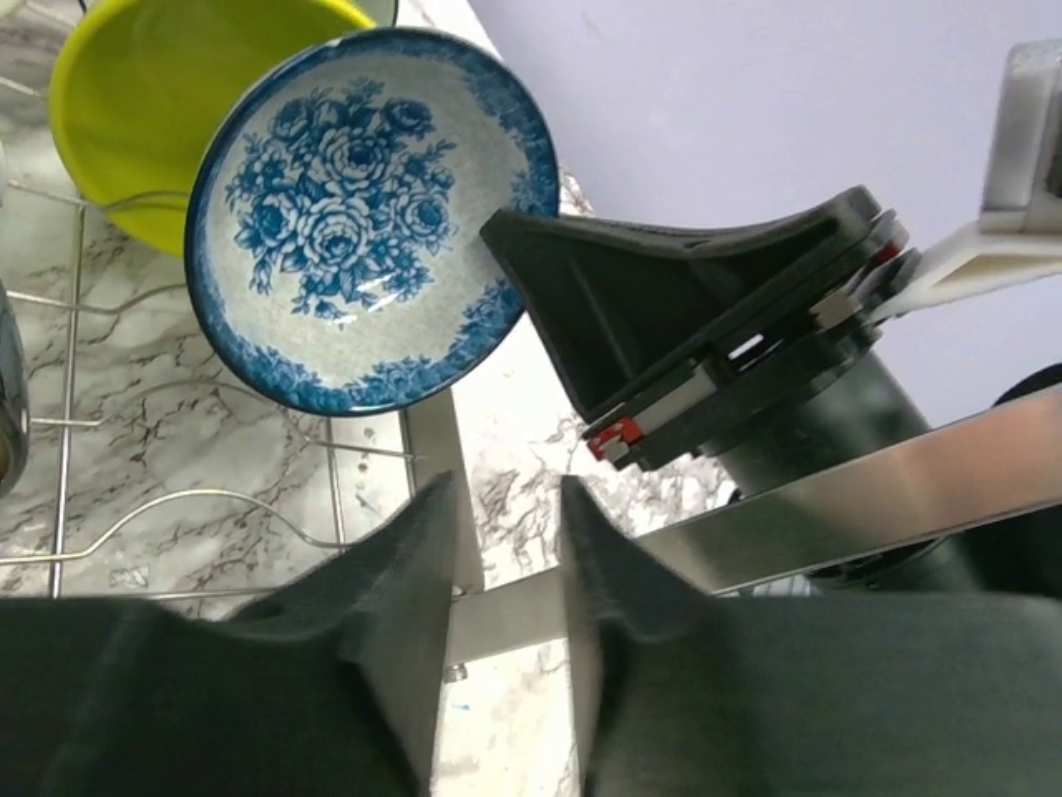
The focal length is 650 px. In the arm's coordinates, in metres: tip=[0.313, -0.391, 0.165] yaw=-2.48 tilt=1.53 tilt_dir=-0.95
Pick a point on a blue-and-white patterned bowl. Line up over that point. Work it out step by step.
Blue-and-white patterned bowl: pixel (349, 289)
Spot straight below the gripper: (222, 630)
Offset right in the picture ≈ -0.021 m, after correcting for the viewing angle (in raw pixels, the point is right of the landing spot)
Offset up in the picture ≈ 0.099 m
Picture right, in the arm's axes = (cos(yaw), sin(yaw)) = (cos(-2.48), sin(-2.48)) = (-0.789, -0.614)
Picture up, in the arm's axes = (-sin(yaw), cos(yaw)) = (0.614, -0.789)
Move = offset right × picture right + offset up × picture up = -0.021 × (-0.789, -0.614) + 0.099 × (0.614, -0.789) = (0.077, -0.065) m
New position = tip + move = (0.313, -0.391) + (0.077, -0.065) = (0.390, -0.456) m
Distance to move = √(0.077² + (-0.065)²) = 0.101 m
Lined up already (within 0.02 m)? 0.101 ≥ 0.02, so no
